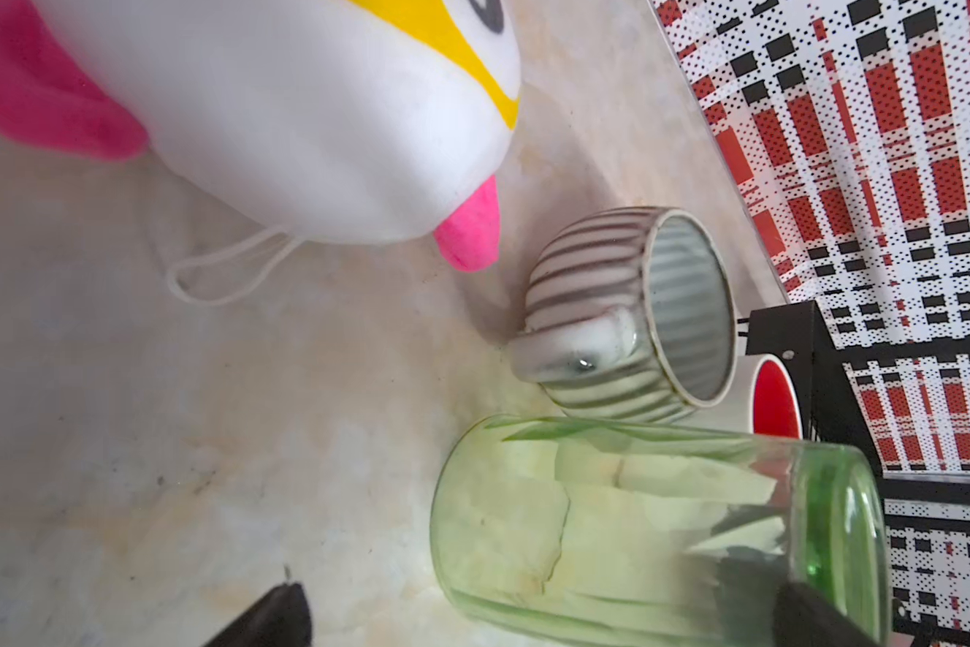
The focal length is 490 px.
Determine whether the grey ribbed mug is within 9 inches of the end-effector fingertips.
yes
